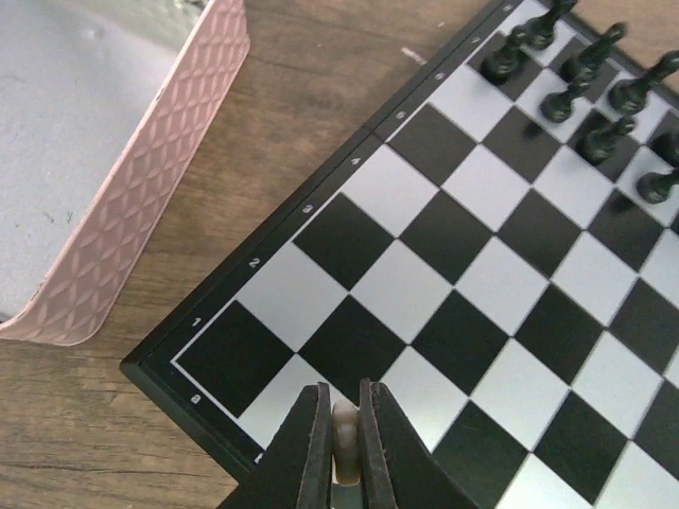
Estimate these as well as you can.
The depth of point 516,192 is 19.1cm.
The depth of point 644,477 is 16.5cm.
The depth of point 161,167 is 16.5cm.
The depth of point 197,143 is 19.1cm.
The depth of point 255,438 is 14.9cm.
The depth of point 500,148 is 19.7cm.
